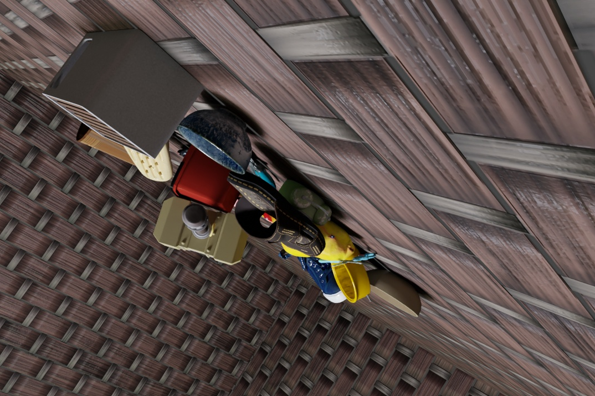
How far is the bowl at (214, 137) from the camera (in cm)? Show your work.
Edges: (184, 117), (249, 162)
True size across the line of sight ≈ 11.1 cm
Size in pixels = √((249 - 184)² + (162 - 117)²) = 79 px
Focal length ≈ 510 px
Distance = focal length · true size / size in pixels = 510 · 11.1 / 79 = 71.7 cm
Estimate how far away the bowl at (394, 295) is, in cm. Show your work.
Edges: (366, 273), (421, 306)
True size across the line of sight ≈ 14.3 cm
Size in pixels = √((421 - 366)² + (306 - 273)²) = 64 px
Distance = focal length · true size / size in pixels = 510 · 14.3 / 64 = 114.0 cm
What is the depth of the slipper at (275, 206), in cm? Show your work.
Edges: (227, 175), (316, 256)
True size across the line of sight ≈ 20.1 cm
Size in pixels = √((316 - 227)² + (256 - 175)²) = 120 px
Distance = focal length · true size / size in pixels = 510 · 20.1 / 120 = 85.4 cm
